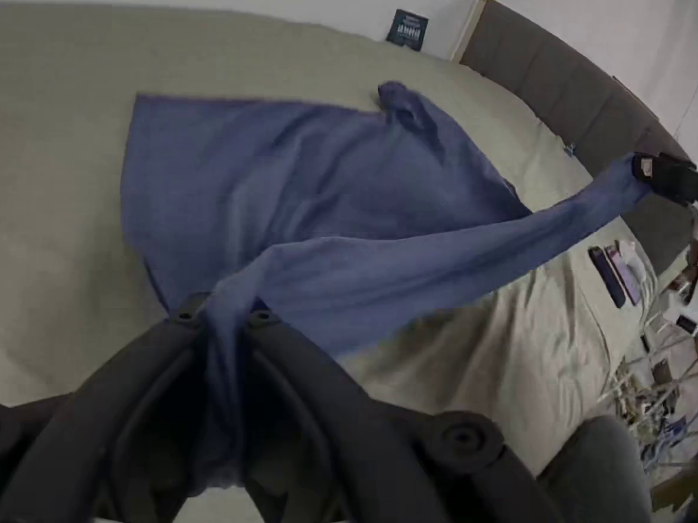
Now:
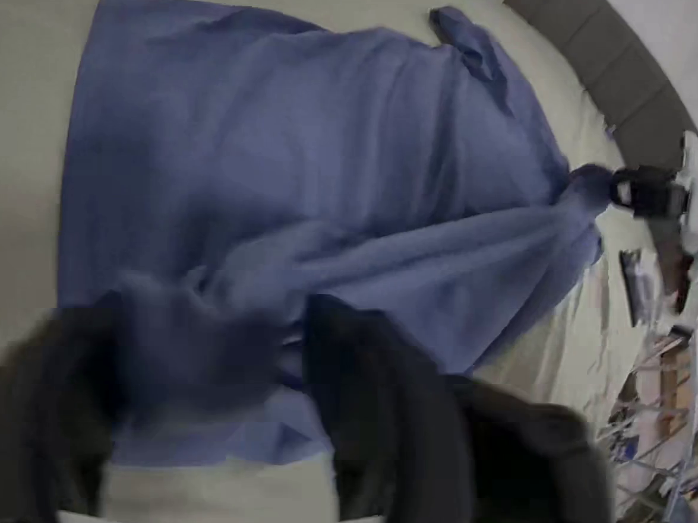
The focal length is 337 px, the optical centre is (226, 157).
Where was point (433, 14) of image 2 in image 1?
[377, 95]
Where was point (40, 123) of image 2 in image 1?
[103, 196]
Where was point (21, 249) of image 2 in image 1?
[100, 266]
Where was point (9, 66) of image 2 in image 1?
[75, 161]
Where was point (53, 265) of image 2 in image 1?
[120, 273]
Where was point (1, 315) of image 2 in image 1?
[88, 303]
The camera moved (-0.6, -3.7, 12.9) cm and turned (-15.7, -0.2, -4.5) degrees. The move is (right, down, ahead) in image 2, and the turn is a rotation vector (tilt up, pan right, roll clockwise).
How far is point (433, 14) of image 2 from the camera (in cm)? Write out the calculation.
In image 1: (377, 95)
Lens distortion: too large to triangulate
Estimated depth: about 41.4 cm
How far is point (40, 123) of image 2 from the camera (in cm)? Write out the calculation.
In image 1: (103, 196)
Lens distortion: too large to triangulate
Estimated depth: about 18.4 cm
